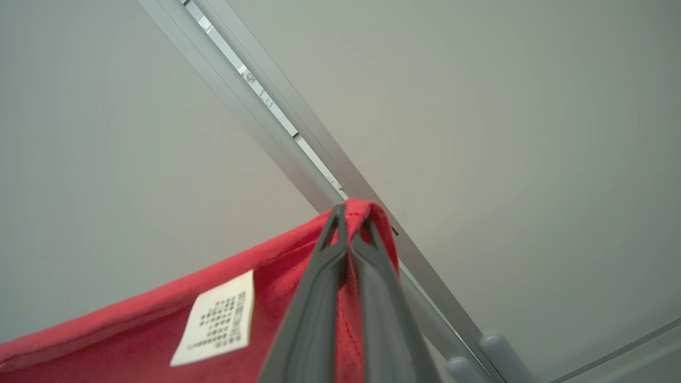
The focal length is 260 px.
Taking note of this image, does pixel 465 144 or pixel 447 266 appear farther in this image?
pixel 447 266

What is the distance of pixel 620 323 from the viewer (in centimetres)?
38.1

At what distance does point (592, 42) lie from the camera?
282 mm

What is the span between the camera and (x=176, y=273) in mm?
413

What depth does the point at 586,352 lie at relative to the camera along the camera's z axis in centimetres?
40.0

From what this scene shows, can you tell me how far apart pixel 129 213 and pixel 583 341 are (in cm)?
73.6

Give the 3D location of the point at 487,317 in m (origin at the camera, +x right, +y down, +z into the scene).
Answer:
(0.226, 0.195, 0.397)

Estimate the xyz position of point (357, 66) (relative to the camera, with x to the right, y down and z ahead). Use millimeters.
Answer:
(21, -149, 314)

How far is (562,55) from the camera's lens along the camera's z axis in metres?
0.29

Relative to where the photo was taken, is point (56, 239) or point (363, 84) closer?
point (363, 84)

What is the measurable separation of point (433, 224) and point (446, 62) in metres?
0.20

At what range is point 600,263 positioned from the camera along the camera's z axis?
0.36m

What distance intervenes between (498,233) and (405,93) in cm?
22.8

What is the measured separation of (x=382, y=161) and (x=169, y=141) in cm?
29.3

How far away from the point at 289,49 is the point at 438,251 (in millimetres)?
334

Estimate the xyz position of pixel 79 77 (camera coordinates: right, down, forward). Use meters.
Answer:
(-0.359, -0.155, 0.342)

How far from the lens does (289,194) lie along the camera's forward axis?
0.36 metres

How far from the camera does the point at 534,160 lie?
0.33m

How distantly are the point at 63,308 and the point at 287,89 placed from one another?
574 millimetres

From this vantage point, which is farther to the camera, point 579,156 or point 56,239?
point 56,239

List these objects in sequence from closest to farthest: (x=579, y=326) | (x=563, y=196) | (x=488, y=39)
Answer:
(x=488, y=39) → (x=563, y=196) → (x=579, y=326)

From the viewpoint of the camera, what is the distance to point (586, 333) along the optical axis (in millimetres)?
390

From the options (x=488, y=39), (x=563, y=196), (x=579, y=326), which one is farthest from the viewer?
(x=579, y=326)
